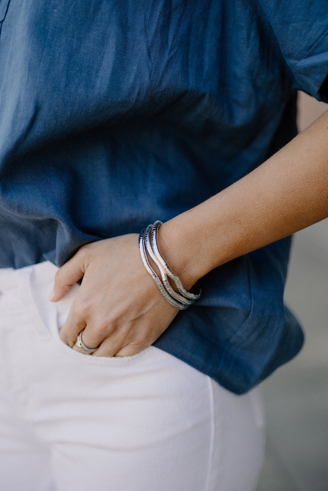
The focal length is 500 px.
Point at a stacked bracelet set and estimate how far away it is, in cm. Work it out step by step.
Pixel: (164, 270)
Edges: (142, 232), (185, 308)
Span in the image = sqrt((185 - 142)^2 + (308 - 232)^2) = 87 px
Actual span ≈ 6.6 cm
Distance from the camera = focal length * actual span / span in the image = 500 * 6.6 / 87 = 37.9 cm
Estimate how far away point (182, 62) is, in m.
0.369
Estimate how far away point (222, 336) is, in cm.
41.5
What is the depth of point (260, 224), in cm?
35.2
